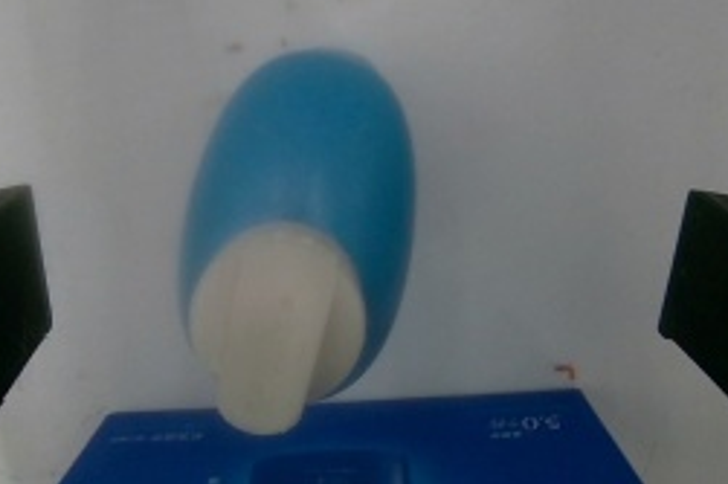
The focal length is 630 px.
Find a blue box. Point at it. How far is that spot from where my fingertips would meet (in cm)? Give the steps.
Where the fingertips would meet: pixel (344, 227), depth ~ 11.4 cm
Blue box: pixel (471, 465), depth ~ 26.5 cm
Forward = object depth - fingertip depth = 26.5 - 11.4 = 15.1 cm
Right of the fingertips ~ 6.7 cm
Down from the fingertips ~ 11.1 cm
Total distance = sqrt(forward**2 + right**2 + down**2) = sqrt(15.1**2 + 6.7**2 + 11.1**2) = 19.9 cm
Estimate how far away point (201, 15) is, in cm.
28.7
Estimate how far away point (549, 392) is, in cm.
30.9
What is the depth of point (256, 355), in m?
0.112
